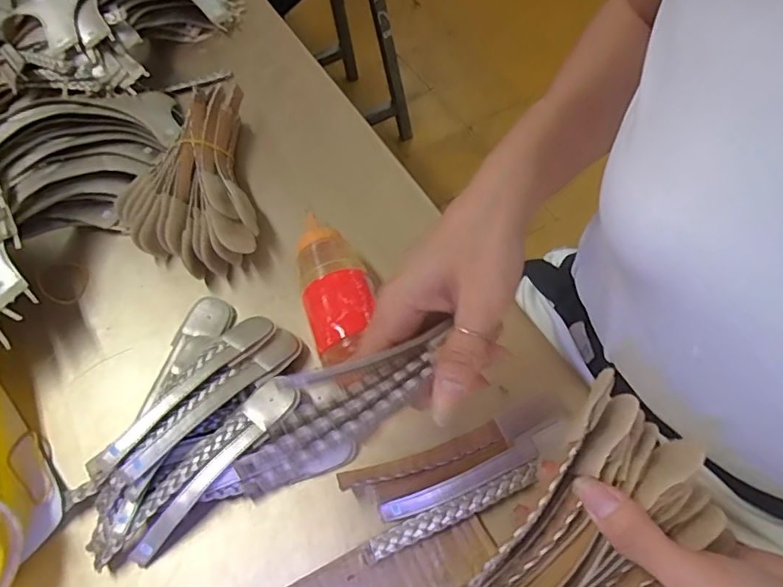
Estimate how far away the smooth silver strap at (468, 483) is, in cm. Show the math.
Opposite edges: (380, 514), (536, 447)
Physical size ≈ 10.3 cm
Apparent size = √((536 - 380)² + (514 - 447)²) = 170 px
Focal length ≈ 540 px
Distance = focal length · physical size / apparent size = 540 · 10.3 / 170 = 32.7 cm
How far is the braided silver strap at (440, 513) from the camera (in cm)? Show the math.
Opposite edges: (360, 556), (537, 471)
Physical size ≈ 11.8 cm
Apparent size = √((537 - 360)² + (556 - 471)²) = 196 px
Distance = focal length · physical size / apparent size = 540 · 11.8 / 196 = 32.5 cm
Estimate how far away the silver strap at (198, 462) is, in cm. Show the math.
Opposite edges: (280, 377), (99, 570)
Physical size ≈ 16.7 cm
Apparent size = √((280 - 99)² + (570 - 377)²) = 265 px
Distance = focal length · physical size / apparent size = 540 · 16.7 / 265 = 34.0 cm
